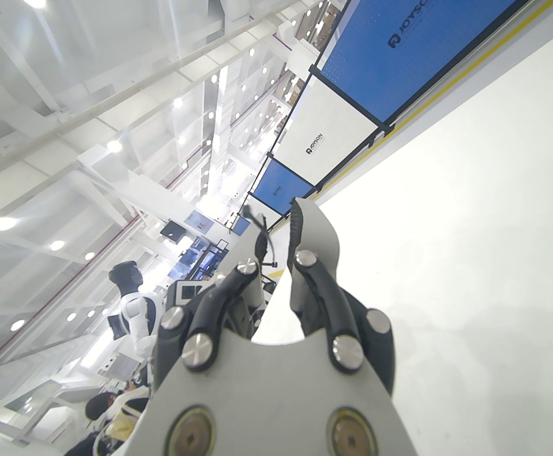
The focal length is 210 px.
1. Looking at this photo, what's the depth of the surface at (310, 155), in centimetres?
Close to 281.1cm.
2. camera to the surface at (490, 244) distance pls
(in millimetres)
Approximately 180mm.
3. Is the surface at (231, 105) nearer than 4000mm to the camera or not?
no
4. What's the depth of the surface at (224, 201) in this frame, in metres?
7.460m from the camera.
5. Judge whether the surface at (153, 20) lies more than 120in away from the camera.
yes
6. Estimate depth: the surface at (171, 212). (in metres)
Its depth is about 5.095m.
